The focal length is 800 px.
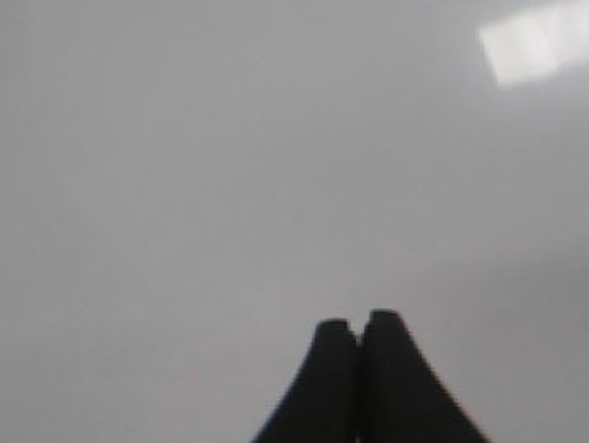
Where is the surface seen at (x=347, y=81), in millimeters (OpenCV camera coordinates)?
(16, -43, 243)

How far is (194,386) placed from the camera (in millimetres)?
249

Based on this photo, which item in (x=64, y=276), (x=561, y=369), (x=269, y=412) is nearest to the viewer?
(x=561, y=369)

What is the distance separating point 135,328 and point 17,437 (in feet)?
0.172

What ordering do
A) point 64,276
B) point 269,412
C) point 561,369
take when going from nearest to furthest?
point 561,369 → point 269,412 → point 64,276

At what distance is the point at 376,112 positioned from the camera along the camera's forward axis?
0.237m

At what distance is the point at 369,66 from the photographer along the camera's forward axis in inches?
9.46

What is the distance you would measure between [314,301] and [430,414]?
0.150m

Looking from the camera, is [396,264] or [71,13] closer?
[396,264]

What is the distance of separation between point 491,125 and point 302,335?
0.265 ft

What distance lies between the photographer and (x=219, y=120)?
0.261 metres

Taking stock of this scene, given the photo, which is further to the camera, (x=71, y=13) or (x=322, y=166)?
(x=71, y=13)

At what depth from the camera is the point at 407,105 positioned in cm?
23.3

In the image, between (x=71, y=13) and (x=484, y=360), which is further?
(x=71, y=13)

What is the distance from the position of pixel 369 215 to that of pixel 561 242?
5.5 centimetres

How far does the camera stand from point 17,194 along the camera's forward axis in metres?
0.294

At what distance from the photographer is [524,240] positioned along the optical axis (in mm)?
214

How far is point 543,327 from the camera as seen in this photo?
210mm

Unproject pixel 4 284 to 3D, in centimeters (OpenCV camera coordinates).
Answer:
(-9.9, 2.1, 28.8)

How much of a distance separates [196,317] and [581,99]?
0.132 m

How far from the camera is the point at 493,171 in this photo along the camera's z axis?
0.220 m

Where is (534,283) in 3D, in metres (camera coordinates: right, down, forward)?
(0.064, 0.016, 0.212)

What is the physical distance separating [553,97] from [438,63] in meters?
0.035
